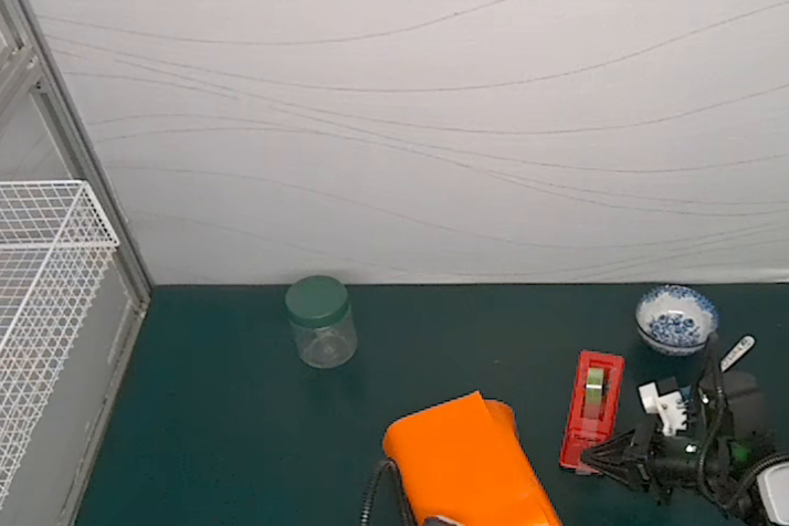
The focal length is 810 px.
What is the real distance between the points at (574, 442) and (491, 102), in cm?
44.4
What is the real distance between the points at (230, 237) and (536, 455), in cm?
58.1
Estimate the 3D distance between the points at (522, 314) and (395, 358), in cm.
19.2
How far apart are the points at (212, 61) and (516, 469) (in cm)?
61.9
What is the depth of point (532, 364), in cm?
113.9
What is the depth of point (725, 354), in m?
1.15
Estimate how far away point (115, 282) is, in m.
1.23
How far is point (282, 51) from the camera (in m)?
0.98
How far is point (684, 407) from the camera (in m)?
0.97
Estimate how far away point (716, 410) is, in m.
0.82
